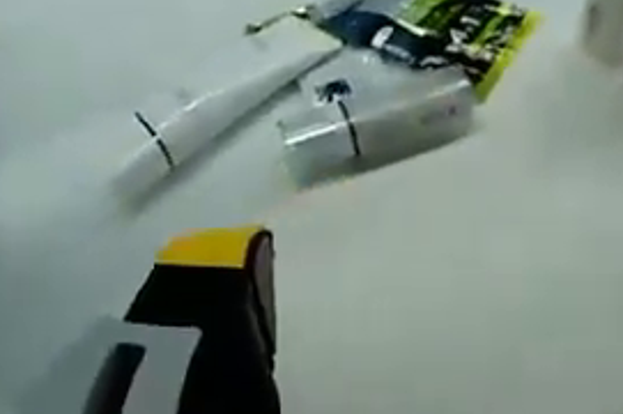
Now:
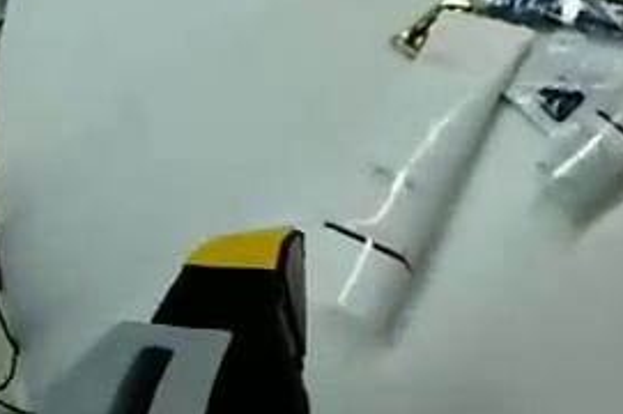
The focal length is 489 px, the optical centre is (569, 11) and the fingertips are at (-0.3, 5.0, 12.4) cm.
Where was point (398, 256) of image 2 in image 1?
[166, 152]
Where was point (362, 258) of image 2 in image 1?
[146, 144]
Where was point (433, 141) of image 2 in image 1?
[225, 90]
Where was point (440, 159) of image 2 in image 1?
[223, 102]
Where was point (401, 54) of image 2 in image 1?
[246, 38]
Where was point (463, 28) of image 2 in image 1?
[290, 29]
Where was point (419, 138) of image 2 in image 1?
[217, 85]
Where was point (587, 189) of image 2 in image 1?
[311, 161]
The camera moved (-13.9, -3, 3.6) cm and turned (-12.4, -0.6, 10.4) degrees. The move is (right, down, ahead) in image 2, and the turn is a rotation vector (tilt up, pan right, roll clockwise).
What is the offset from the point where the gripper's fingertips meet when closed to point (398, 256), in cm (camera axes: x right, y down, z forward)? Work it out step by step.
Match in image 1: (166, 152)
Lens distortion: too large to triangulate
Depth ≈ 18.0 cm
Right of the camera ≈ -7.2 cm
Down from the camera ≈ 10.4 cm
Offset = (right, down, depth) - fingertips = (-7.2, 10.4, 18.0) - (-0.3, 5.0, 12.4) = (-6.9, 5.4, 5.6) cm
Would the fingertips close on that exact spot? no
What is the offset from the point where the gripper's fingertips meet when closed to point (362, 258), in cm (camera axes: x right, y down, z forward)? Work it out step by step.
Match in image 1: (146, 144)
Lens distortion: too large to triangulate
Depth ≈ 17.0 cm
Right of the camera ≈ -8.5 cm
Down from the camera ≈ 10.2 cm
Offset = (right, down, depth) - fingertips = (-8.5, 10.2, 17.0) - (-0.3, 5.0, 12.4) = (-8.2, 5.2, 4.6) cm
Would the fingertips close on that exact spot? no
